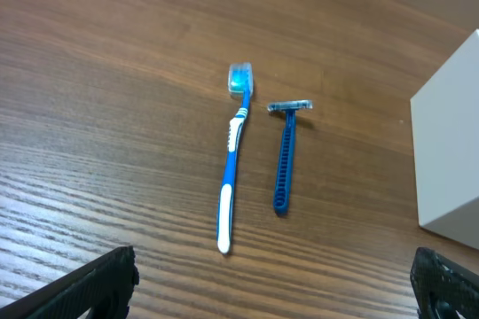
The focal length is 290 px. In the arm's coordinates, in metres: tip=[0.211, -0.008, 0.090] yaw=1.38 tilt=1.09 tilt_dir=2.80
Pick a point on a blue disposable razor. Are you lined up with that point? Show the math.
Blue disposable razor: pixel (289, 106)
Where the gripper would land if lowered vertically: (224, 307)
Offset right in the image ≈ 0.041 m
Offset up in the image ≈ 0.174 m
Image right, in the arm's axes = (cos(yaw), sin(yaw)) = (cos(1.38), sin(1.38)) = (0.190, 0.982)
Image up, in the arm's axes = (-sin(yaw), cos(yaw)) = (-0.982, 0.190)
Move = offset right × image right + offset up × image up = 0.041 × (0.190, 0.982) + 0.174 × (-0.982, 0.190) = (-0.163, 0.073) m
New position = tip + move = (0.211, -0.008) + (-0.163, 0.073) = (0.048, 0.065) m
Distance to move = √((-0.163)² + 0.073²) = 0.179 m
Lined up (within 0.02 m)? 0.179 ≥ 0.02, so no
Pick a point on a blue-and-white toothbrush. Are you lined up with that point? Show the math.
Blue-and-white toothbrush: pixel (240, 79)
Where the gripper would land if lowered vertically: (224, 307)
Offset right in the image ≈ -0.008 m (as if seen from straight overhead; perspective puts the point's pixel right of the landing spot)
Offset up in the image ≈ 0.199 m
Image right, in the arm's axes = (cos(yaw), sin(yaw)) = (cos(1.38), sin(1.38)) = (0.190, 0.982)
Image up, in the arm's axes = (-sin(yaw), cos(yaw)) = (-0.982, 0.190)
Move = offset right × image right + offset up × image up = -0.008 × (0.190, 0.982) + 0.199 × (-0.982, 0.190) = (-0.197, 0.030) m
New position = tip + move = (0.211, -0.008) + (-0.197, 0.030) = (0.014, 0.022) m
Distance to move = √((-0.197)² + 0.030²) = 0.199 m
Lined up (within 0.02 m)? 0.199 ≥ 0.02, so no
